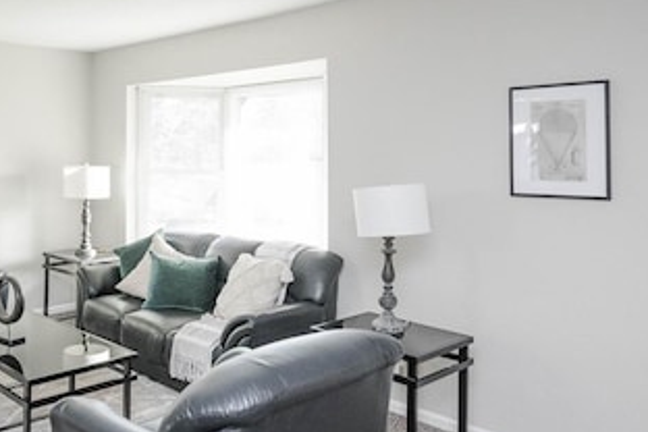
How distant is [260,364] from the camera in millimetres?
1986

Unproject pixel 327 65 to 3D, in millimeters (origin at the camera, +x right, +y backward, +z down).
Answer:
(14, -4302, -977)

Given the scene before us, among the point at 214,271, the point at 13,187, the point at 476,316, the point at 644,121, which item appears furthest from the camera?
the point at 13,187

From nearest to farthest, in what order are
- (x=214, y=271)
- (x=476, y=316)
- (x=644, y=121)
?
(x=644, y=121) → (x=476, y=316) → (x=214, y=271)

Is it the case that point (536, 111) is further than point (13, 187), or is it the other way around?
point (13, 187)

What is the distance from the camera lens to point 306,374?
6.69 ft

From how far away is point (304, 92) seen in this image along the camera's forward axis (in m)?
5.24

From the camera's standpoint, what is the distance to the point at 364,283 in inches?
168

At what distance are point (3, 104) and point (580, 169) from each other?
4.59 m

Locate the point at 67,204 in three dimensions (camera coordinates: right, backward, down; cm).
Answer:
(-245, -612, -10)

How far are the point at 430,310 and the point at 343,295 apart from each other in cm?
61

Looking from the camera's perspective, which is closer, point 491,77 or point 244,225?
point 491,77

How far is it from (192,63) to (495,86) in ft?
8.37

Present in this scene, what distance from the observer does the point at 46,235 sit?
5974 millimetres

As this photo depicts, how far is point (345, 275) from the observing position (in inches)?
172

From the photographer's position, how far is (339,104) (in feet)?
14.0

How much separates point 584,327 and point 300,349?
6.17 ft

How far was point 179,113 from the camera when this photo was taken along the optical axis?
5.73 metres

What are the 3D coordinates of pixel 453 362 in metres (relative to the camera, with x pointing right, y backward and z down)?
(0.66, -3.88, 0.76)

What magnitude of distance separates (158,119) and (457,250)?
307cm

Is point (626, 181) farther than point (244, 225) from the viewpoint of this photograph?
No

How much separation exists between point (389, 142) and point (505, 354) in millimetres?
1285

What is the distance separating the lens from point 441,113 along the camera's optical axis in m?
3.84
